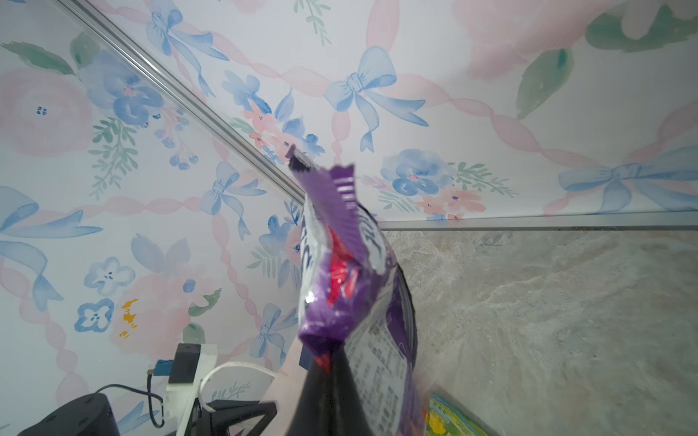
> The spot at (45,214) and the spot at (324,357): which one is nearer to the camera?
the spot at (324,357)
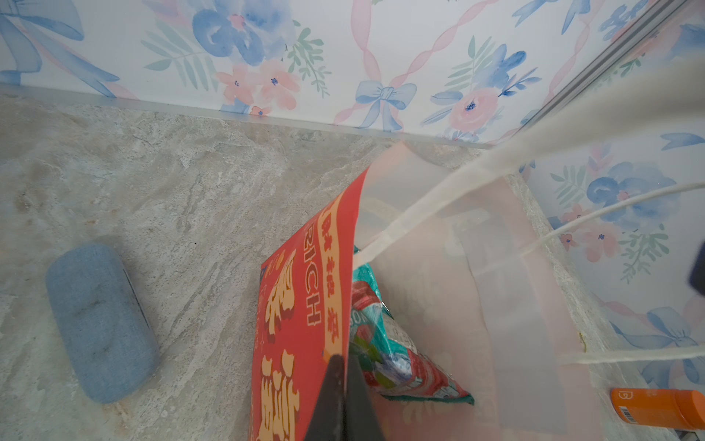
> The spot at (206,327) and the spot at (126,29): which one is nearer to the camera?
the spot at (206,327)
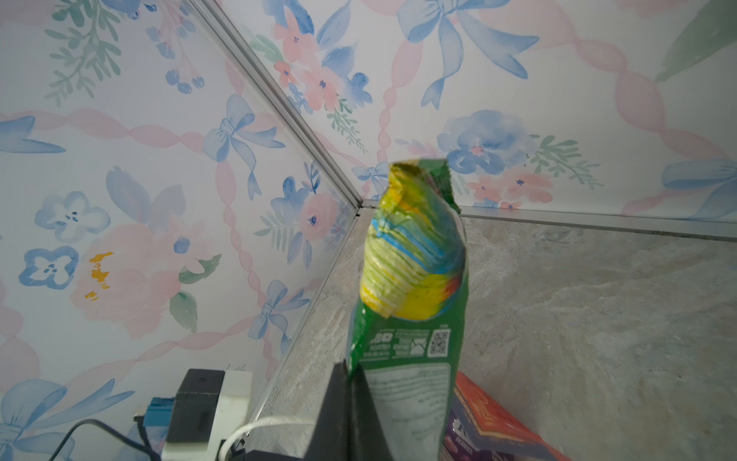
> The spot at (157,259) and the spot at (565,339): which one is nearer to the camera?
the spot at (565,339)
